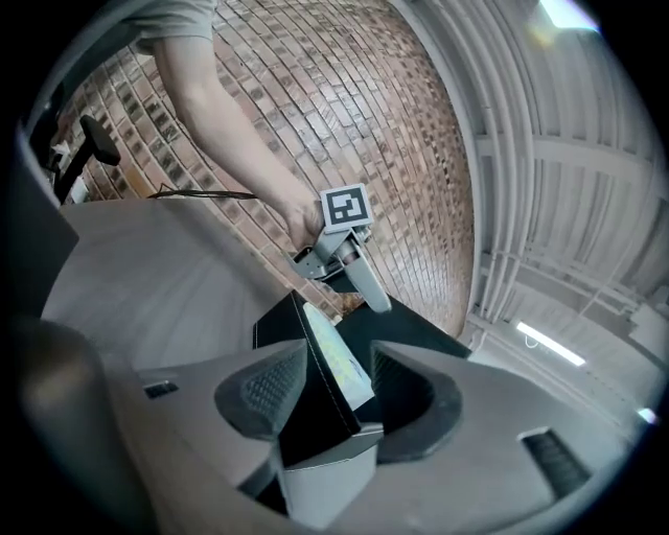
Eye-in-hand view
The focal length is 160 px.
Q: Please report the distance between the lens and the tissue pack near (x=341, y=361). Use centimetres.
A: 13.3 centimetres
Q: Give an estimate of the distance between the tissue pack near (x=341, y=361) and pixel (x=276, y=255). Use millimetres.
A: 516 millimetres
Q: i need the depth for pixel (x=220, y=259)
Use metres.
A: 0.285 metres
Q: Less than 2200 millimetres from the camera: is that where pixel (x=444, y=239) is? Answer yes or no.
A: Yes
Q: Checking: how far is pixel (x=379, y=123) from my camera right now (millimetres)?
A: 560 millimetres
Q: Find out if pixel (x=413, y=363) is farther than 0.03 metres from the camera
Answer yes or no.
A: Yes
